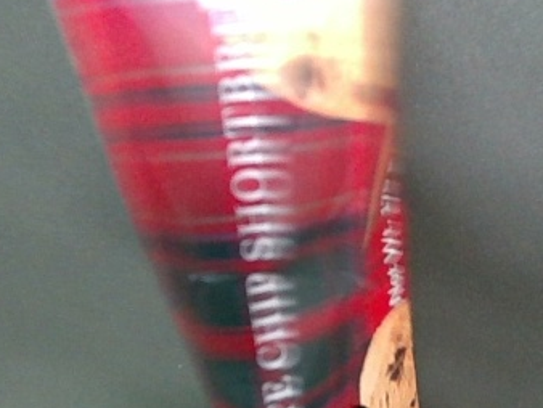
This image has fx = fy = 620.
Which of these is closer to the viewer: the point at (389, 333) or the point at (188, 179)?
the point at (188, 179)
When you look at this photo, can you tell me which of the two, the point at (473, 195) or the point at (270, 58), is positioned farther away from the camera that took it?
the point at (473, 195)
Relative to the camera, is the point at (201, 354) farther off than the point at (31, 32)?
no
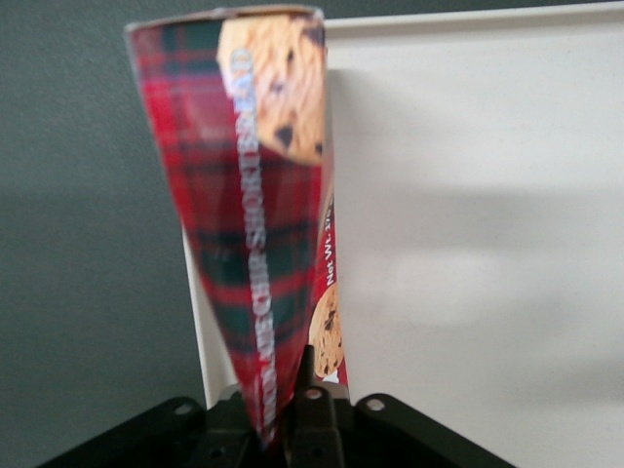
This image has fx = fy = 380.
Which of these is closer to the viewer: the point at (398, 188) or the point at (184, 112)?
the point at (184, 112)
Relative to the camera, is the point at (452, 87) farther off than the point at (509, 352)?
no
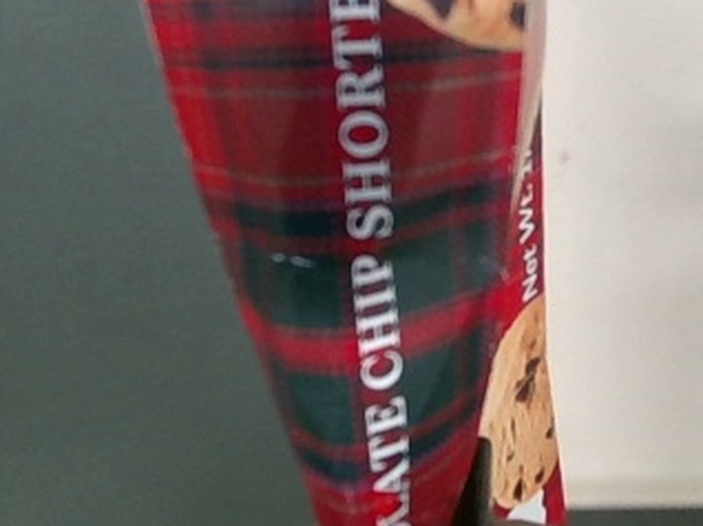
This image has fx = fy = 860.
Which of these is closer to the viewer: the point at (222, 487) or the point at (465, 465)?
the point at (465, 465)
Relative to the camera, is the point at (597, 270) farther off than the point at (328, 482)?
yes
